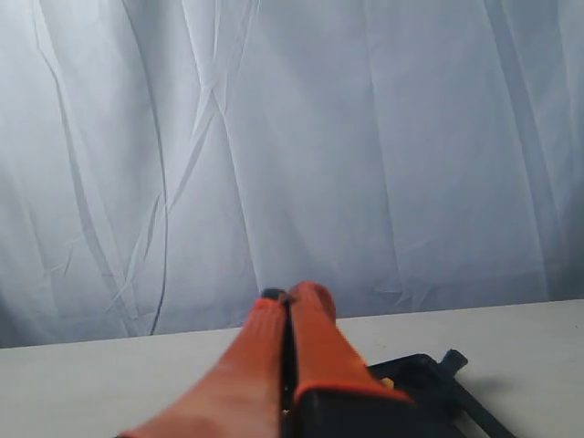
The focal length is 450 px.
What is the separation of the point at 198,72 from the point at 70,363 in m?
0.49

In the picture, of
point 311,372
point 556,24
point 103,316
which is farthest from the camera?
point 103,316

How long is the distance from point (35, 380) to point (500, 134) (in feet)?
2.50

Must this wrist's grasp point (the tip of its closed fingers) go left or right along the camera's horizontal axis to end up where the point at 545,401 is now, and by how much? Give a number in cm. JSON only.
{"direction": "right", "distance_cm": 24.7}

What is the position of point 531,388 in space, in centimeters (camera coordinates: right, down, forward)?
(24.4, 19.1, 46.1)

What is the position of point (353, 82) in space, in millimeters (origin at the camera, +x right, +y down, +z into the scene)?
(89, -167, 644)

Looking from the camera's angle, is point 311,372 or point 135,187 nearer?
point 311,372

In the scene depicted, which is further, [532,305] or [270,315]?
[532,305]

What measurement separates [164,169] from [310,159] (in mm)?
236

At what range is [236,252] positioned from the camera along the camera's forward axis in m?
0.75

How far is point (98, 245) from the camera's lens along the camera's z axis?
780mm

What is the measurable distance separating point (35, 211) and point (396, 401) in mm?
840

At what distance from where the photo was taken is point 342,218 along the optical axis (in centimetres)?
70.3

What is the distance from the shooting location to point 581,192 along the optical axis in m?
0.64

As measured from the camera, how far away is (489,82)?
0.62 metres

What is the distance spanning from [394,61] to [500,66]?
14.0 centimetres

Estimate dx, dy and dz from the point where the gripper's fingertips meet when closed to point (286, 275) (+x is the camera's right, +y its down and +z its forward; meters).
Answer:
(-0.006, 0.093, 0.623)

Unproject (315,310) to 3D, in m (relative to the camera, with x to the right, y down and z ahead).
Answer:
(0.005, 0.025, 0.101)

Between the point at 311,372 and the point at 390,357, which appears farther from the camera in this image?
the point at 390,357

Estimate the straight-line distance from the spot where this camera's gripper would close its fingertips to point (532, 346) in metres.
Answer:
0.52

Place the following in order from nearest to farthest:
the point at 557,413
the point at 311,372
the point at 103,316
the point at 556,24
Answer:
the point at 311,372 < the point at 557,413 < the point at 556,24 < the point at 103,316

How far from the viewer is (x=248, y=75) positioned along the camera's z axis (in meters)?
0.66

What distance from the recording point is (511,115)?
24.76 inches

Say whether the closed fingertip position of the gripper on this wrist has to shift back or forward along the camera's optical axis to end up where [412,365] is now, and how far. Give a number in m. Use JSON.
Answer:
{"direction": "forward", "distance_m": 0.343}

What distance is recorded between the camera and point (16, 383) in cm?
67.0

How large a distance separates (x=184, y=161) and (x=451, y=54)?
422mm

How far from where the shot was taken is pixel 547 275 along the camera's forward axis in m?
0.67
